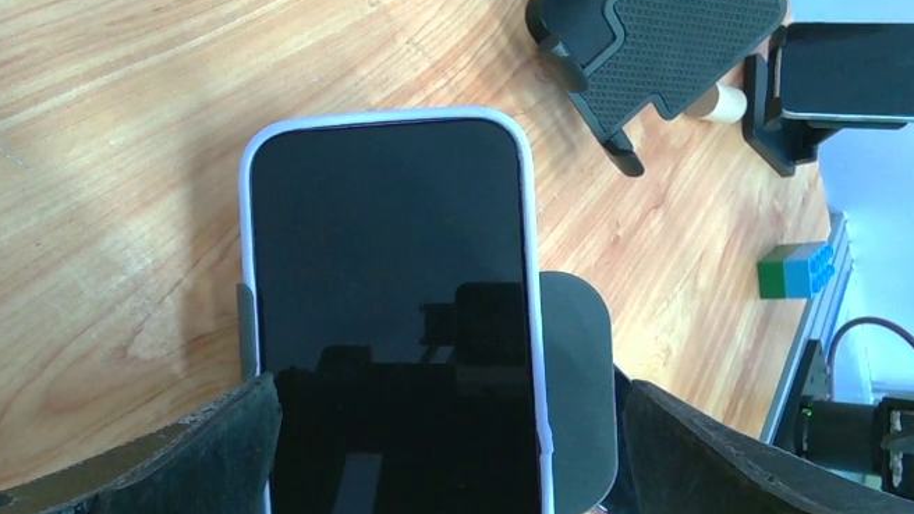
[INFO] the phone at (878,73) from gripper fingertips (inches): 18
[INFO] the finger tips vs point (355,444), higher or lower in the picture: higher
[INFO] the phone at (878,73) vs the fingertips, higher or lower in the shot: higher
